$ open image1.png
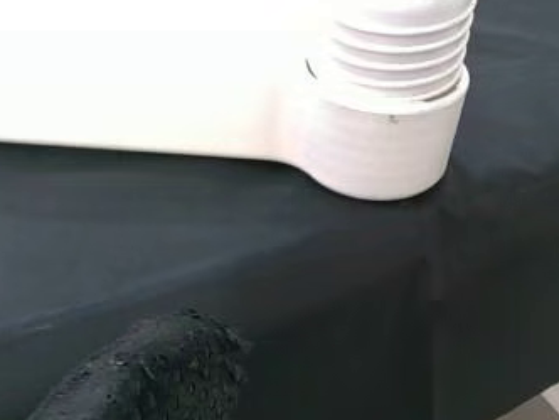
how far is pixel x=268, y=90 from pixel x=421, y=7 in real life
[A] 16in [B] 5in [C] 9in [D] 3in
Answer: [D]
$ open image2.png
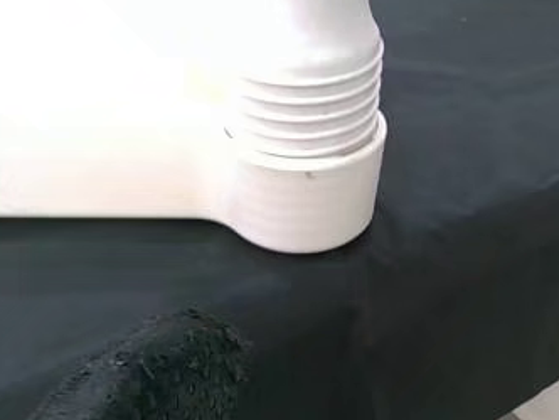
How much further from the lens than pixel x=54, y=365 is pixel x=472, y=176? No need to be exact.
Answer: 3in
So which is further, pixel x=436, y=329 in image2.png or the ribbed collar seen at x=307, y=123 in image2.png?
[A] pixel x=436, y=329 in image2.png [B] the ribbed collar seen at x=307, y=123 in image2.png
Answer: [A]
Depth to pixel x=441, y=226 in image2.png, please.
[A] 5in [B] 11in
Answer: [B]
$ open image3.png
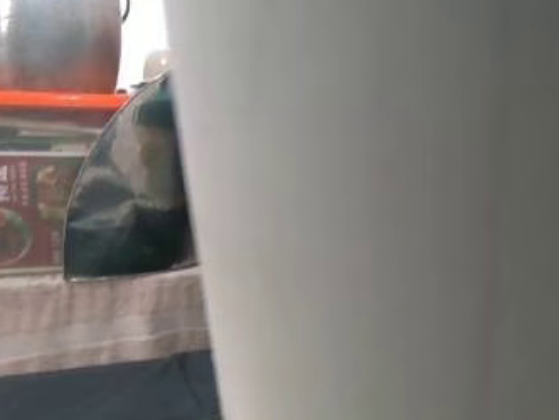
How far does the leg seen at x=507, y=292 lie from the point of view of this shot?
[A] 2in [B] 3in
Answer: [B]
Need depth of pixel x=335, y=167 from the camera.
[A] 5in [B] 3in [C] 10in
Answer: [B]
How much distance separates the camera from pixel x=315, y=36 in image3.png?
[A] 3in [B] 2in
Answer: [A]
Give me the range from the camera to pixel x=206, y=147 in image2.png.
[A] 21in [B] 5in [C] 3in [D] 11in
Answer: [D]
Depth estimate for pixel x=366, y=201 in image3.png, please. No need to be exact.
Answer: 3in
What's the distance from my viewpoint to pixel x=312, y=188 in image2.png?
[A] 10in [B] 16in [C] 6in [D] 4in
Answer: [A]
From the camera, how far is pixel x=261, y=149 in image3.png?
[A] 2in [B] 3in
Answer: [B]
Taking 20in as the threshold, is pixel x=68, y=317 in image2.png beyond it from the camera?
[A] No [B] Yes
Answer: [A]
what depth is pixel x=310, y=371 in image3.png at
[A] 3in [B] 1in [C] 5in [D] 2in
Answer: [A]
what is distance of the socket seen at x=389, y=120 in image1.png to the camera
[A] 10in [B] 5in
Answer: [A]
